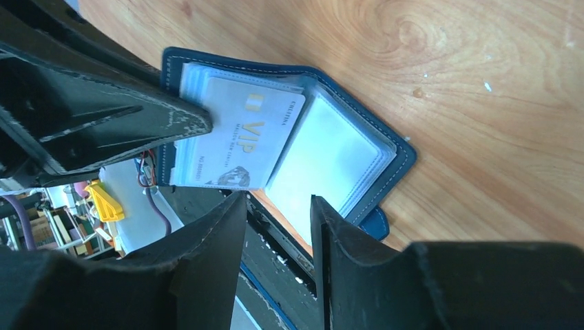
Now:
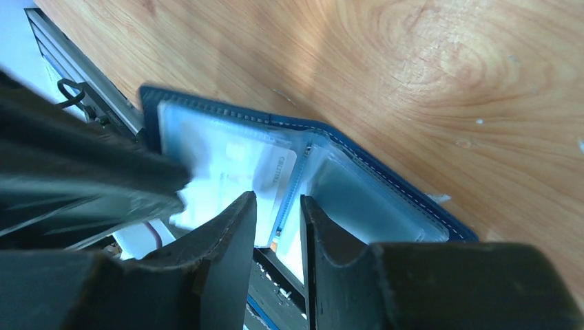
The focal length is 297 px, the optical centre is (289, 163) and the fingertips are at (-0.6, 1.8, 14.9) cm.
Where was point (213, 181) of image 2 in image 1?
[229, 133]
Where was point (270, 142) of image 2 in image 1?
[283, 89]
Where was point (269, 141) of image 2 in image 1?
[282, 89]
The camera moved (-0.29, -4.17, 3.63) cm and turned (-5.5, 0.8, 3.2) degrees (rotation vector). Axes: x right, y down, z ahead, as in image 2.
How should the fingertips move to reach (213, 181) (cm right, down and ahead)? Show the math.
Same point in image 1: (229, 133)
Lens distortion: small
Without the rotation = (229, 133) rotated by (5.5, -0.8, -3.2) degrees = (221, 107)
Shift in y = 107 - 181 = -74 px
Pixels from centre = 107 - 163 = -56 px
Depth = (focal length · move down - pixels from centre · move ahead) / shift = (297 · (-4.17) - (-56) · 3.63) / (-74) = (-1238.49 - (-203.28)) / (-74) = -1035.21 / (-74) = 14.0 cm
Right of the camera = (x - centre x) · depth / focal length = (213 - 289) · 14.0 / 297 = -3.6 cm
Down from the camera = (y - centre y) · depth / focal length = (181 - 163) · 14.0 / 297 = 0.8 cm
Offset = (right, down, depth) - fingertips = (-3.6, 0.8, 14.0) - (-0.6, 1.8, 14.9) = (-3.0, -1.0, -0.9) cm
Between the fingers? maybe
